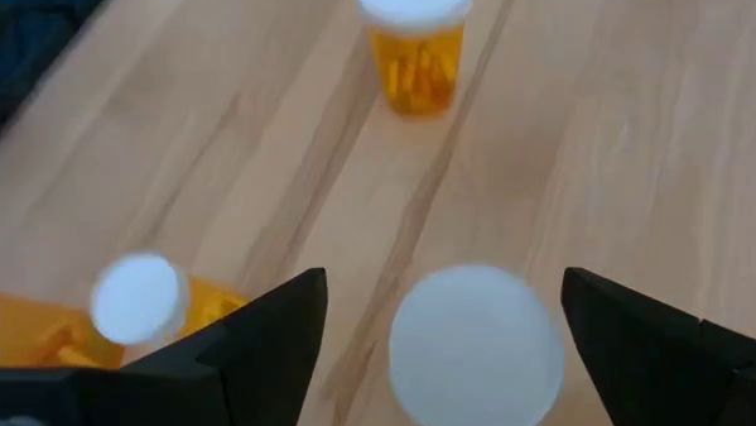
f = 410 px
I can touch the bottle seen at (51, 338) with my fingertips by moving 15 cm to the left, 4 cm down and 3 cm forward.
The distance between the camera and the white cap seen at (140, 295) comes out to 12 cm.
Looking through the wrist camera, the vertical separation between the gripper's forward line and the white cap seen at (140, 295) is 1 cm down.
